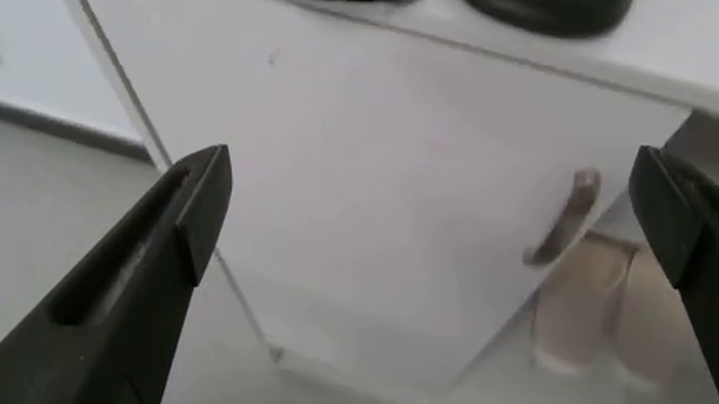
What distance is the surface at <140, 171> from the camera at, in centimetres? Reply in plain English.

The z-distance from the camera to the surface at <140, 171> is 112.1cm.

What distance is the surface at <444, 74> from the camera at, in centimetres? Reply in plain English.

The z-distance from the camera to the surface at <444, 74> is 25.6cm.

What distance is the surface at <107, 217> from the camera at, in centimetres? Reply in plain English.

The z-distance from the camera to the surface at <107, 217> is 108.7cm.

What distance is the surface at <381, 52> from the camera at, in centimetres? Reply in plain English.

The z-distance from the camera to the surface at <381, 52> is 25.5cm.

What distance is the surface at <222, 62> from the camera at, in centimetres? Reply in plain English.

The z-distance from the camera to the surface at <222, 62> is 29.5cm.

